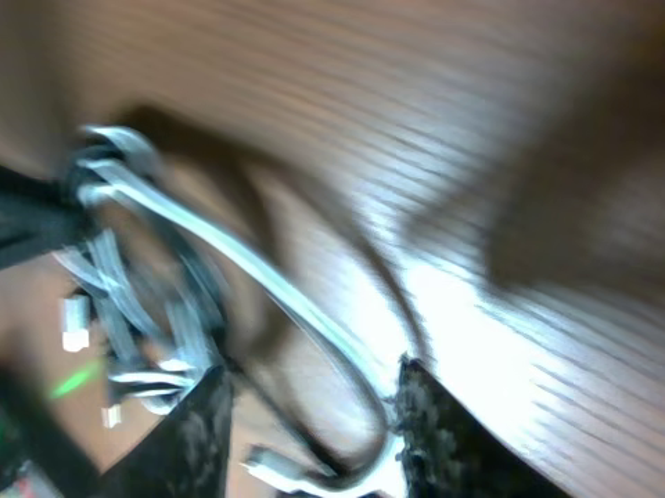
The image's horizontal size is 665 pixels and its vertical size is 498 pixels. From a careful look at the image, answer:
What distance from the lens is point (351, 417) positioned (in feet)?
0.490

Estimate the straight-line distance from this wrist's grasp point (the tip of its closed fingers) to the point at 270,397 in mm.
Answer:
80

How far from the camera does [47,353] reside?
0.300m

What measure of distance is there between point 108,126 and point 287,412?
0.413ft

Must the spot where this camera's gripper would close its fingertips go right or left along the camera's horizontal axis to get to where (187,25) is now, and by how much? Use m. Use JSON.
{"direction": "left", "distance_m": 0.035}

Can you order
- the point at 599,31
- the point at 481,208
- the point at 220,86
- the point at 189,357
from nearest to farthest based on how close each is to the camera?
the point at 599,31 → the point at 481,208 → the point at 220,86 → the point at 189,357

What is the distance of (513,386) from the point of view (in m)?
0.112

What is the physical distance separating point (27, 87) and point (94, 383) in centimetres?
17.7

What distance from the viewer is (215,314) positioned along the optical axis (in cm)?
16.7

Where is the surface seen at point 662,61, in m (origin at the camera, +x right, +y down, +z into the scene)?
(0.053, -0.030, 0.075)

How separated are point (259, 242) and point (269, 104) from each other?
4.3 cm

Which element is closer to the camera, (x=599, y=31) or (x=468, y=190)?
(x=599, y=31)

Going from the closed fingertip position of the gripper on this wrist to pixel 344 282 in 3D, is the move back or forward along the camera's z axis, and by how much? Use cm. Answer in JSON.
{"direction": "forward", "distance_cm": 3.4}

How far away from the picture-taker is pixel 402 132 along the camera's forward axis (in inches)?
4.04

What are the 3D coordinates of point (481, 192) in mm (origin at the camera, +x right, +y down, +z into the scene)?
(32, -12, 98)

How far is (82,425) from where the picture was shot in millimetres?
317

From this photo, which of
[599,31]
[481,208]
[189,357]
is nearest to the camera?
[599,31]

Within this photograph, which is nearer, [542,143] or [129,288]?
[542,143]

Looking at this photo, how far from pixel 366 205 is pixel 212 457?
6.7 cm

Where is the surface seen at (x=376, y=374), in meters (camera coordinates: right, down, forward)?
(0.013, 0.037, 0.135)

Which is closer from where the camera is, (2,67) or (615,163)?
(615,163)

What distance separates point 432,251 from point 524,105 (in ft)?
0.124

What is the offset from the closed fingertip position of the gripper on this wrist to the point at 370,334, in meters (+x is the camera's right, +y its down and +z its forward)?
(0.017, -0.010, 0.036)

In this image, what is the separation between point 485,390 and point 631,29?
0.274 ft

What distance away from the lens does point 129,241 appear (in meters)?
0.183

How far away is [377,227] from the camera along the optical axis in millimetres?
116

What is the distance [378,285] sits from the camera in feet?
0.402
